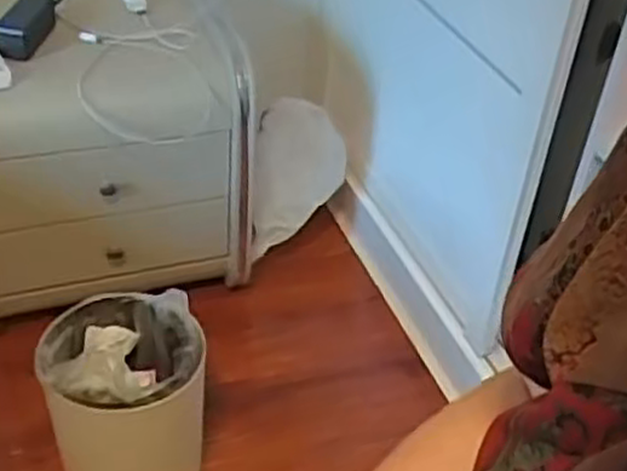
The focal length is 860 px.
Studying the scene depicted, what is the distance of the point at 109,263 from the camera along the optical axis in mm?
1480

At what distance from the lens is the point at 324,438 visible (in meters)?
1.302

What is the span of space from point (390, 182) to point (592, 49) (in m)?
0.766

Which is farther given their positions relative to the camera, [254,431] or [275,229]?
[275,229]

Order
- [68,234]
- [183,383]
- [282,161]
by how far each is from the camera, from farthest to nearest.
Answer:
1. [282,161]
2. [68,234]
3. [183,383]

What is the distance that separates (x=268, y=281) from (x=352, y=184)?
291 mm

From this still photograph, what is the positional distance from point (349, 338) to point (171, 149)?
1.497 feet

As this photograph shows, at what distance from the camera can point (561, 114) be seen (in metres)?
1.133

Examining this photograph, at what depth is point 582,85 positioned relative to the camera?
1133 mm

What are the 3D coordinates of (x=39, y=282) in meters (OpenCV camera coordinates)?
(-0.467, 0.080, 1.456)

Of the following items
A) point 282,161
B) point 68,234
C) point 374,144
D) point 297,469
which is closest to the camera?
point 297,469

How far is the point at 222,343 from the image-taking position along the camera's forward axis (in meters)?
1.493

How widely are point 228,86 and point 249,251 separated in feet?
1.154

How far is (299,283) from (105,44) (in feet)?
1.819

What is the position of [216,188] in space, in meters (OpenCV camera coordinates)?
(-0.167, -0.081, 1.468)

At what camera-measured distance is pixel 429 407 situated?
1.386m

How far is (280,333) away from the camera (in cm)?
151.6

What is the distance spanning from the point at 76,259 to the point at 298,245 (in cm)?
42.3

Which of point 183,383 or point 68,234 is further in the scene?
point 68,234

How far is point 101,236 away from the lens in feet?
4.731

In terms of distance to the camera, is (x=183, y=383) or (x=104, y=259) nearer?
(x=183, y=383)

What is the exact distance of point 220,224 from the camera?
150.3 cm

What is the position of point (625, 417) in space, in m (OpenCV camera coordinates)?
(0.098, 0.057, 0.269)
